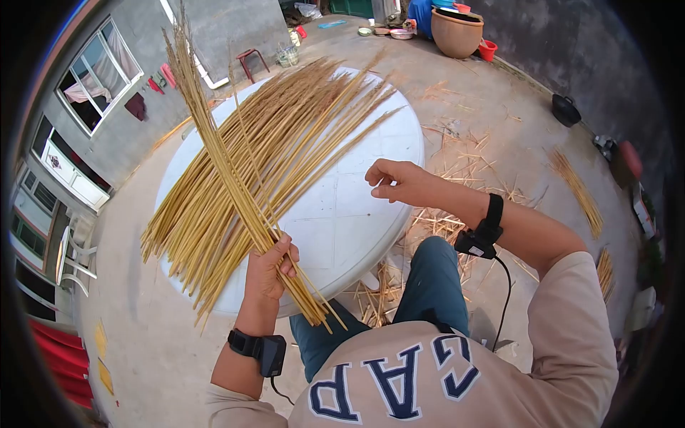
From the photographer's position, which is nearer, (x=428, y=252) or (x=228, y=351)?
(x=228, y=351)

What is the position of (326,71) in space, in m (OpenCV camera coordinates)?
(-0.061, -0.486, 0.647)

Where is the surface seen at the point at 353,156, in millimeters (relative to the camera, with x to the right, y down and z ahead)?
(21, -122, 477)

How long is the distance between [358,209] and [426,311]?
11.67 inches

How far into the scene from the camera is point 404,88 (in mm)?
1712

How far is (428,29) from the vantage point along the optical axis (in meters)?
2.003

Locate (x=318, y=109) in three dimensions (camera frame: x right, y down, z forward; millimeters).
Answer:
(-69, -278, 549)

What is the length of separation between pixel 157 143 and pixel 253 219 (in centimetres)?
335.3

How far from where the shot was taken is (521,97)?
4.953 ft

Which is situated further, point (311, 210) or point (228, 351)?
point (311, 210)

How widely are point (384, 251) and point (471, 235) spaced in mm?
165

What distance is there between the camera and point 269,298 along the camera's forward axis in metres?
0.302

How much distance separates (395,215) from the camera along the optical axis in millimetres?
401

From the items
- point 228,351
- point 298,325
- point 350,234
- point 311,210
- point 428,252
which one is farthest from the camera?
point 428,252

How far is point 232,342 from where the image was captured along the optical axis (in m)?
0.254

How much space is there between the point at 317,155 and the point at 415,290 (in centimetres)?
42.0

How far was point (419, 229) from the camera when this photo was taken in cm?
111.7

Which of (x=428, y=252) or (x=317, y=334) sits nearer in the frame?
(x=317, y=334)

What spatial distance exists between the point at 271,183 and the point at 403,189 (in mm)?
302

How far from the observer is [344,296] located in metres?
0.961

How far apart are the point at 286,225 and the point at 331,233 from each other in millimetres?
96

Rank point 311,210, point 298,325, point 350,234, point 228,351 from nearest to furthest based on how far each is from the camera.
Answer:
point 228,351 < point 350,234 < point 311,210 < point 298,325

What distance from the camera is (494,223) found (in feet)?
0.797
